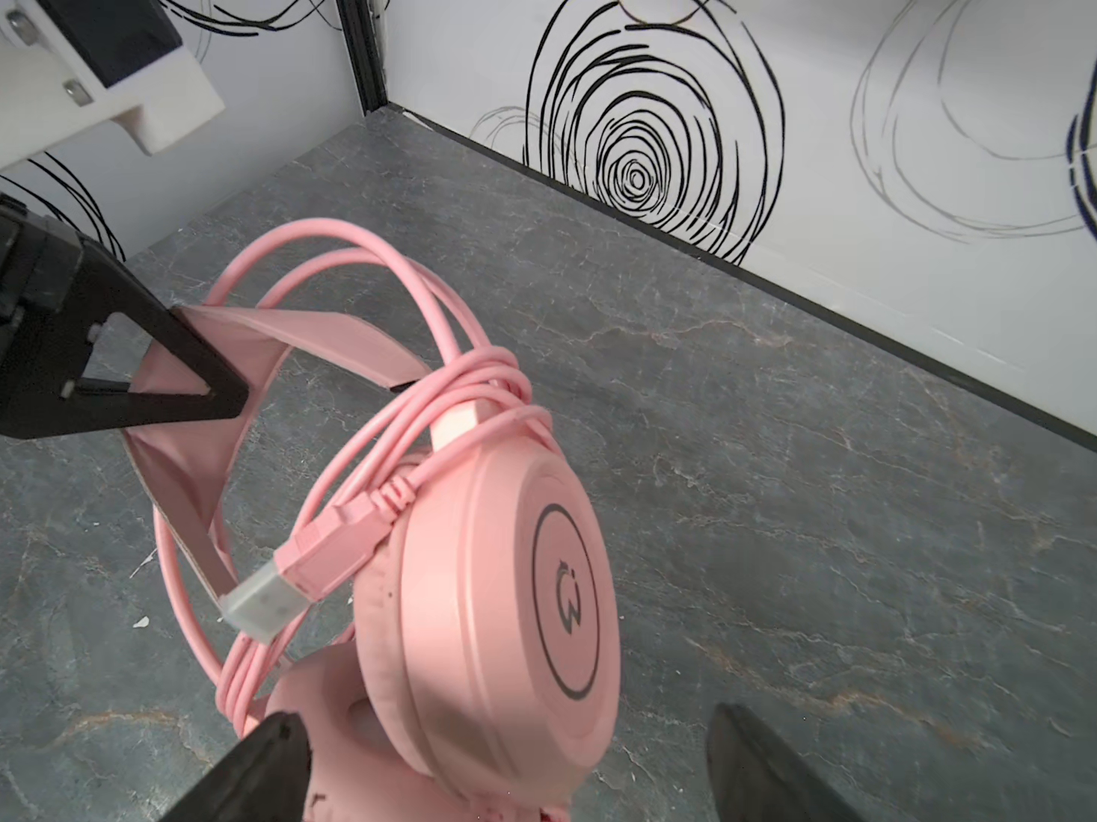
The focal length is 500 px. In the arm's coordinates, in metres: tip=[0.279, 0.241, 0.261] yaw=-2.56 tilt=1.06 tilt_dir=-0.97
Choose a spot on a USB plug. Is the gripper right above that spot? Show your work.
USB plug: pixel (303, 566)
Going straight down, the gripper lands at: (502, 744)
Gap right in the image: about -0.048 m
Gap up in the image: about 0.035 m
Image right, in the arm's axes = (cos(yaw), sin(yaw)) = (cos(-2.56), sin(-2.56)) = (-0.836, -0.549)
Image up, in the arm's axes = (-sin(yaw), cos(yaw)) = (0.549, -0.836)
Move = gap right * image right + gap up * image up = -0.048 * (-0.836, -0.549) + 0.035 * (0.549, -0.836) = (0.059, -0.003) m
Goal = tip + move = (0.279, 0.241) + (0.059, -0.003) = (0.338, 0.238) m
Length of the move = sqrt(0.059^2 + (-0.003)^2) = 0.059 m
Lined up (within 0.02 m)? 0.059 >= 0.02, so no
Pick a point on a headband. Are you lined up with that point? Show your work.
Headband: pixel (284, 334)
Going straight down, the gripper lands at: (502, 744)
Gap right in the image: about -0.080 m
Gap up in the image: about 0.123 m
Image right, in the arm's axes = (cos(yaw), sin(yaw)) = (cos(-2.56), sin(-2.56)) = (-0.836, -0.549)
Image up, in the arm's axes = (-sin(yaw), cos(yaw)) = (0.549, -0.836)
Move = gap right * image right + gap up * image up = -0.080 * (-0.836, -0.549) + 0.123 * (0.549, -0.836) = (0.134, -0.059) m
Goal = tip + move = (0.279, 0.241) + (0.134, -0.059) = (0.413, 0.182) m
Length of the move = sqrt(0.134^2 + (-0.059)^2) = 0.146 m
Lined up (within 0.02 m)? 0.146 >= 0.02, so no
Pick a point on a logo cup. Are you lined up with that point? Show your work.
Logo cup: pixel (505, 607)
Going straight down, the gripper lands at: (502, 744)
Gap right in the image: about 0.001 m
Gap up in the image: about 0.025 m
Image right, in the arm's axes = (cos(yaw), sin(yaw)) = (cos(-2.56), sin(-2.56)) = (-0.836, -0.549)
Image up, in the arm's axes = (-sin(yaw), cos(yaw)) = (0.549, -0.836)
Move = gap right * image right + gap up * image up = 0.001 * (-0.836, -0.549) + 0.025 * (0.549, -0.836) = (0.013, -0.021) m
Goal = tip + move = (0.279, 0.241) + (0.013, -0.021) = (0.292, 0.220) m
Length of the move = sqrt(0.013^2 + (-0.021)^2) = 0.025 m
Lined up (within 0.02 m)? 0.025 >= 0.02, so no
